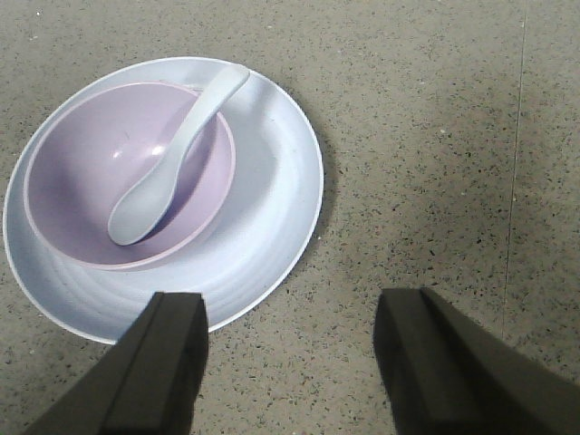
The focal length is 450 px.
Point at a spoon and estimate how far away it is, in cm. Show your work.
Pixel: (143, 204)
Endpoints: (115, 241), (248, 69)
Size in the image = sqrt((248 - 115)^2 + (241 - 69)^2) = 217 px
Physical size ≈ 15.0 cm
Depth = focal length * physical size / size in the image = 450 * 15.0 / 217 = 31.1 cm
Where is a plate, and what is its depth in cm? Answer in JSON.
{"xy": [265, 224], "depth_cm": 32.3}
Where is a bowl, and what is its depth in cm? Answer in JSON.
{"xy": [103, 144], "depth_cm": 33.4}
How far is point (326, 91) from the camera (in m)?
0.38
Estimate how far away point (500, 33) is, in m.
0.40
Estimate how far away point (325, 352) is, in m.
0.29
